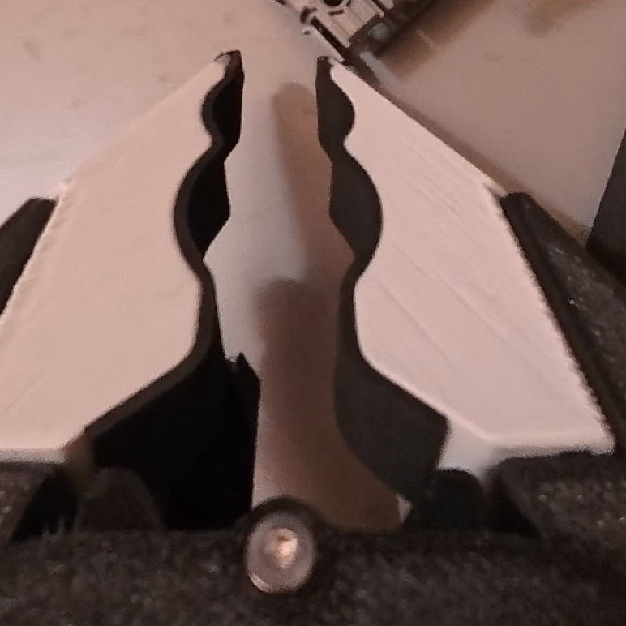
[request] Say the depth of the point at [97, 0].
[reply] I'd say 16.5 cm.
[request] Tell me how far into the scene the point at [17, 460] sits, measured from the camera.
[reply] About 6.7 cm from the camera.
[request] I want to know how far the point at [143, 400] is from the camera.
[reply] 7.1 cm, roughly.
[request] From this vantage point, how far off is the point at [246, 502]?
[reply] That's 15.8 cm.
